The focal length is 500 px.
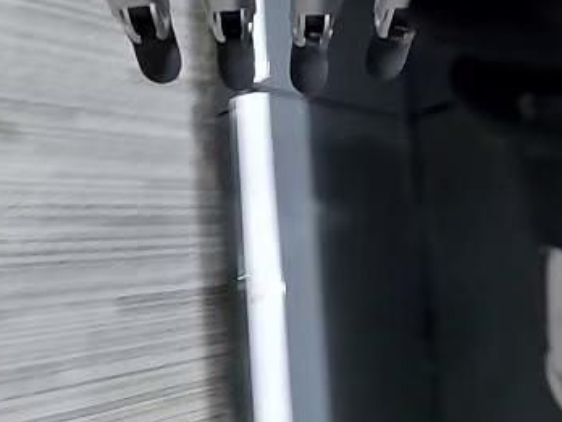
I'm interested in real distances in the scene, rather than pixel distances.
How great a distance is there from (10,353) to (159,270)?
19.3cm

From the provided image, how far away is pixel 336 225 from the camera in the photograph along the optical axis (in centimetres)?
68.4

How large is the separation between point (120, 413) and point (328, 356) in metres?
0.273

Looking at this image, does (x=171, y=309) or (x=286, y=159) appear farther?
(x=171, y=309)

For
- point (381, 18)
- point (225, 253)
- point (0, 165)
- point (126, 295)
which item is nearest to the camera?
point (381, 18)

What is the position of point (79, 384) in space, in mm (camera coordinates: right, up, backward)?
(-243, -209, -633)

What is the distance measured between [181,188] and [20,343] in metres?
0.273

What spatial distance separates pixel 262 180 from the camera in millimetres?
619

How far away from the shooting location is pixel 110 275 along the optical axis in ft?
2.172

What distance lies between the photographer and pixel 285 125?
0.641 meters

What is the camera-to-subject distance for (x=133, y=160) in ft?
2.263

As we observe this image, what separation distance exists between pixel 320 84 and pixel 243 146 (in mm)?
443

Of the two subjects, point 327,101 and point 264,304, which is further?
point 327,101

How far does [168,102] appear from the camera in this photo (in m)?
0.727

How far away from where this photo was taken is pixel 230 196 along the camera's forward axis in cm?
69.8

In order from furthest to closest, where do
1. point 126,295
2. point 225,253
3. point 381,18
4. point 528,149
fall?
point 225,253 → point 126,295 → point 381,18 → point 528,149

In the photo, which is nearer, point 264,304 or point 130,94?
point 264,304

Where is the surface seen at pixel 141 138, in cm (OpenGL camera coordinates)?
(-19.1, 10.0, -69.8)

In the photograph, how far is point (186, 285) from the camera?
0.723 meters

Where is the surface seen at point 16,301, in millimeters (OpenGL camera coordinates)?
(-302, -103, -600)

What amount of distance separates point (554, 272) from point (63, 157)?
25.68 inches

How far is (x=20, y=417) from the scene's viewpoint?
23.43 inches

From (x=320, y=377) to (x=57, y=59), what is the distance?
51.9cm
